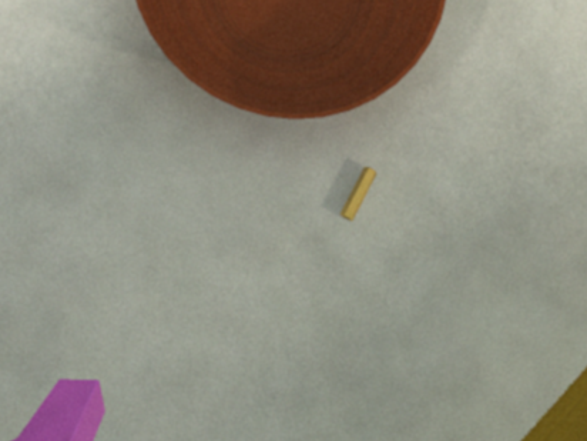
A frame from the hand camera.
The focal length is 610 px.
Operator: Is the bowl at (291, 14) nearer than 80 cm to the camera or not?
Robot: yes
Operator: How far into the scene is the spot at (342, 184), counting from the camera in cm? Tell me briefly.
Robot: Around 40 cm.
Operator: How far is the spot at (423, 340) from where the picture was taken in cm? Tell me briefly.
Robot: Its depth is about 40 cm.
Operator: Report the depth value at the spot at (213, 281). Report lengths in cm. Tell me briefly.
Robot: Estimated at 39 cm.
